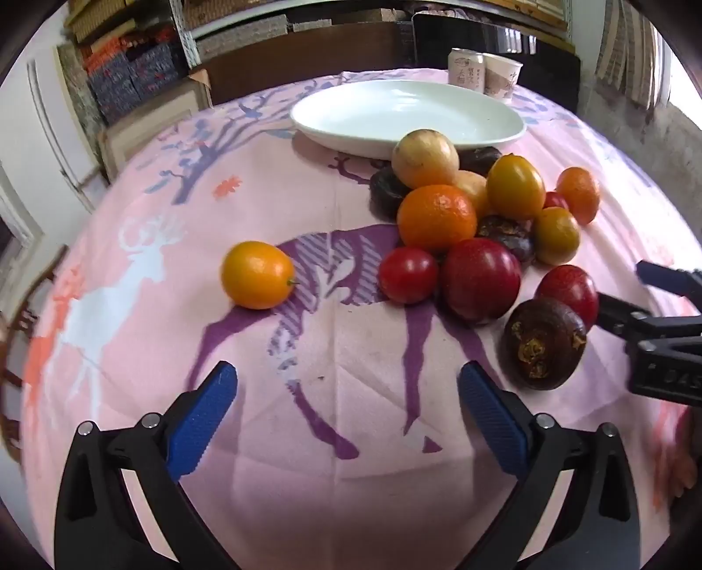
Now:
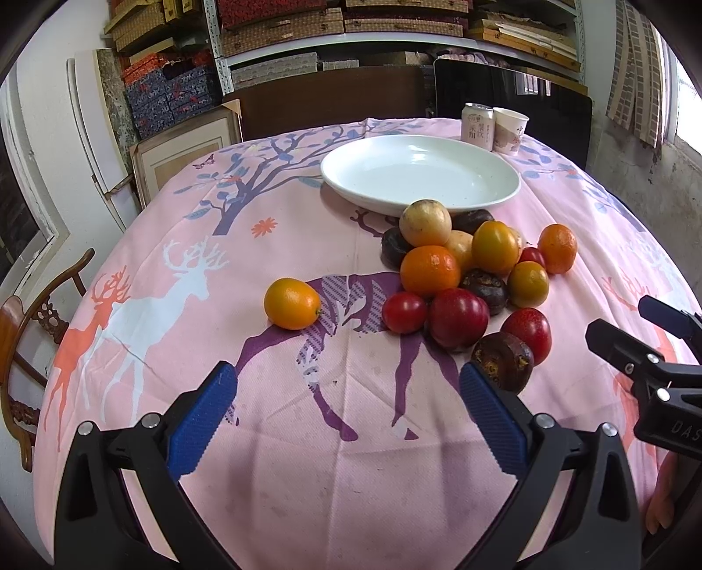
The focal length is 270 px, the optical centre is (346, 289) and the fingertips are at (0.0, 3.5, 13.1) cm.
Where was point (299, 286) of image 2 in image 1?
[264, 250]
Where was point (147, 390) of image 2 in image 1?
[104, 401]
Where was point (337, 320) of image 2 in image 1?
[318, 291]
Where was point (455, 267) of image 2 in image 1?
[471, 211]
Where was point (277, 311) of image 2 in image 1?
[237, 286]
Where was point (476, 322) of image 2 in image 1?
[509, 283]
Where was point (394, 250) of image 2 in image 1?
[386, 195]
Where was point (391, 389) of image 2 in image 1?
[399, 382]
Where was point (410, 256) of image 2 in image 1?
[410, 199]
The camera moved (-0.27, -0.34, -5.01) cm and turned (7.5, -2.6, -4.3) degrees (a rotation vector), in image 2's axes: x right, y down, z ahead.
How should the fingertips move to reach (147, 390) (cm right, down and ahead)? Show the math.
Match in image 1: (104, 401)
Lens distortion: too large to triangulate
Depth by eye: about 15.7 cm
Right of the camera: about -15.6 cm
Down from the camera: about 8.0 cm
From the fingertips = (right, down, depth) - fingertips = (-15.6, 8.0, 15.7) - (0.0, 3.5, 13.1) = (-15.6, 4.5, 2.6) cm
Would the fingertips close on that exact spot? no
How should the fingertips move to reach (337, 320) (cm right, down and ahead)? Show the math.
Match in image 1: (318, 291)
Lens distortion: small
Corrected for the turn = (318, 291) rotated by (-7.5, 2.6, 4.3) degrees = (329, 325)
Parallax in x = 329 - 337 = -8 px, too small to triangulate
Depth by eye: about 19.9 cm
Right of the camera = (x - centre x) * depth / focal length = (337 - 346) * 19.9 / 270 = -0.7 cm
Down from the camera = (y - centre y) * depth / focal length = (320 - 289) * 19.9 / 270 = 2.3 cm
From the fingertips = (right, down, depth) - fingertips = (-0.7, 2.3, 19.9) - (0.0, 3.5, 13.1) = (-0.7, -1.2, 6.8) cm
Would the fingertips close on that exact spot? no
